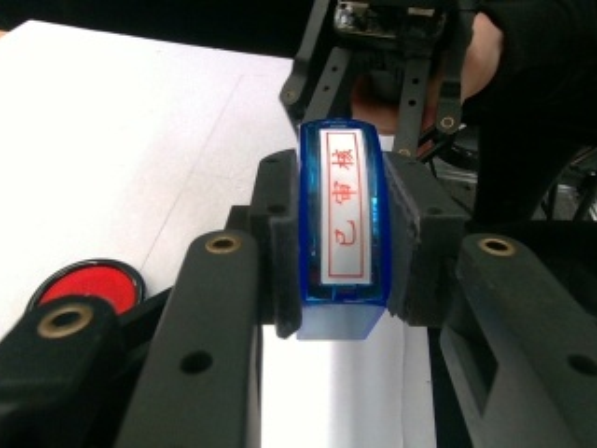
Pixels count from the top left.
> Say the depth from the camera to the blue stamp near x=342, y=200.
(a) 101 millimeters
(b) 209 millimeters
(a) 101 millimeters
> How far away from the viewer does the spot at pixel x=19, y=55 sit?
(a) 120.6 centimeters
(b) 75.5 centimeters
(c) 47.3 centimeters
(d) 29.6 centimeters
(c) 47.3 centimeters
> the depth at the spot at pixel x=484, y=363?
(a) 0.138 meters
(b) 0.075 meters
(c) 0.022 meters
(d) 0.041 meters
(b) 0.075 meters
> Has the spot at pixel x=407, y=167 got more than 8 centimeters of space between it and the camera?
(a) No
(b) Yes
(b) Yes
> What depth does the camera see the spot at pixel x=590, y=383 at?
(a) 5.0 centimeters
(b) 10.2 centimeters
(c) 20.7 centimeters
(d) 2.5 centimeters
(a) 5.0 centimeters
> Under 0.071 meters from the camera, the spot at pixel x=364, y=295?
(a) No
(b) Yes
(a) No
